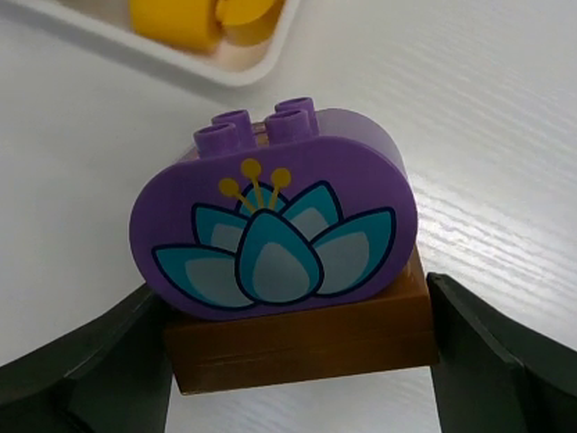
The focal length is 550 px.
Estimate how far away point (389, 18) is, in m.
0.25
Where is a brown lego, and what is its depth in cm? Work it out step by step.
Location: (383, 332)
Endpoints: (175, 372), (430, 305)
Size in the image = √((430 − 175)² + (372 − 305)²) = 264 px
True size ≈ 6.2 cm
Depth = focal length × true size ÷ size in the image = 550 × 6.2 ÷ 264 = 12.9 cm
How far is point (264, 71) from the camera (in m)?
0.19
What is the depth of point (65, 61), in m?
0.25
